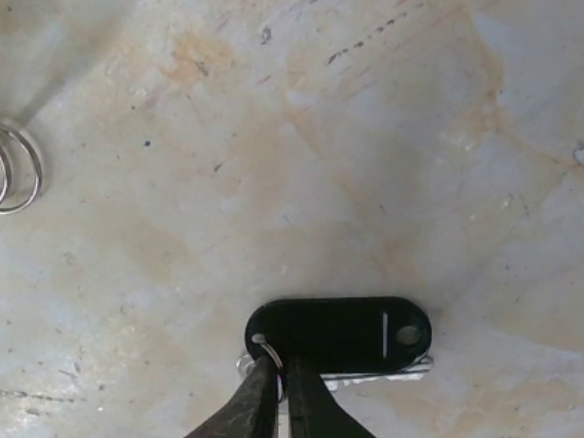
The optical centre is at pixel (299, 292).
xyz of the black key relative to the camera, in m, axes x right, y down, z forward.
(0.011, 0.011, 0.147)

